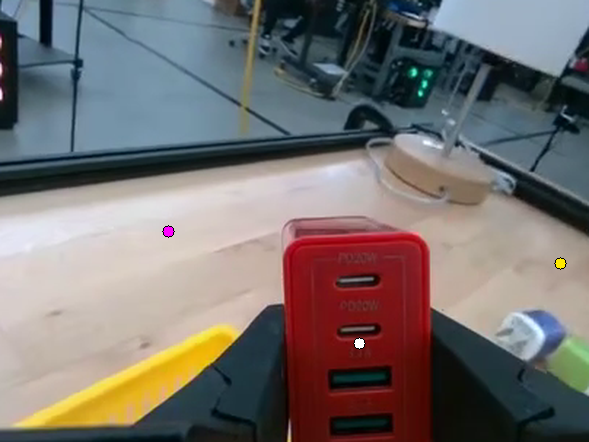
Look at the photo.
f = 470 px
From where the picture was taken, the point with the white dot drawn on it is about 8.6 centimeters away.
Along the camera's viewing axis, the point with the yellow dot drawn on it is 50.8 centimeters out.
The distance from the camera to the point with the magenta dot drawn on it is 35.1 centimeters.
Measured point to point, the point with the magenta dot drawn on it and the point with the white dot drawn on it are 28.6 centimeters apart.
